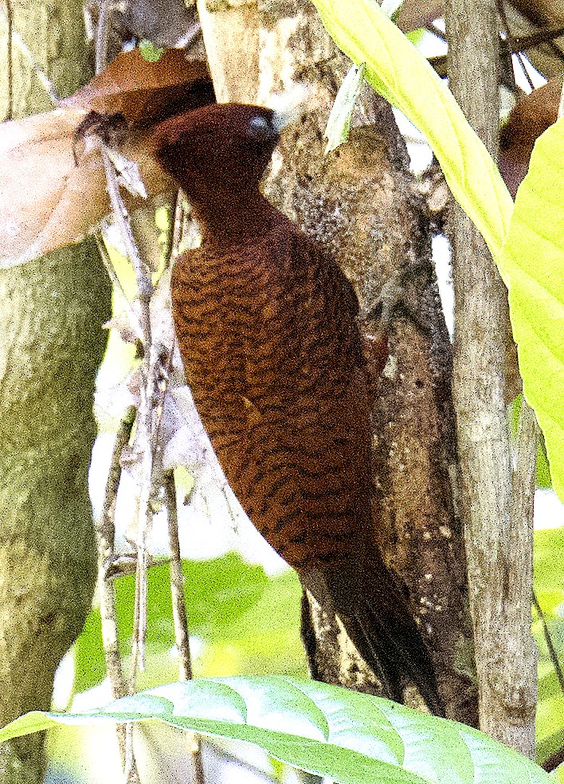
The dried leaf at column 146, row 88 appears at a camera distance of 42.6 centimeters.
